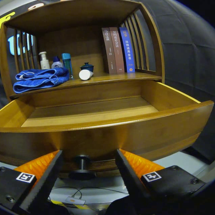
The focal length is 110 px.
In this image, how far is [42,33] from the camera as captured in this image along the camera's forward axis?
1.461 feet

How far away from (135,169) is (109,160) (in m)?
0.06

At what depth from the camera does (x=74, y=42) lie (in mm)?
526

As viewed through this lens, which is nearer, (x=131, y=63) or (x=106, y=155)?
(x=106, y=155)

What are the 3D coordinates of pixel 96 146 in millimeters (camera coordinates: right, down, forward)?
(-12, 55, 129)

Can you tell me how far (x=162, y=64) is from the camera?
0.985ft

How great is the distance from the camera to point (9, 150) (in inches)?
4.53

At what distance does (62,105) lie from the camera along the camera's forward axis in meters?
0.43

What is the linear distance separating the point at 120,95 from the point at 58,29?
1.965 ft

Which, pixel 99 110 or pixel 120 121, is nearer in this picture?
pixel 120 121

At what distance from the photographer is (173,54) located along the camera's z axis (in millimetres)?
694

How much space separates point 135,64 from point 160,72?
0.20 meters

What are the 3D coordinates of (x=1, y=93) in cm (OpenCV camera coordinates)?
(-113.8, -18.7, 77.2)

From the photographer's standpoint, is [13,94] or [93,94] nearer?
[13,94]

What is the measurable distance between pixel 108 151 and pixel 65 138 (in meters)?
0.06

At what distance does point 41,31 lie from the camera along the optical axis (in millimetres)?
402

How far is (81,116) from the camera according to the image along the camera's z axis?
35.3 centimetres
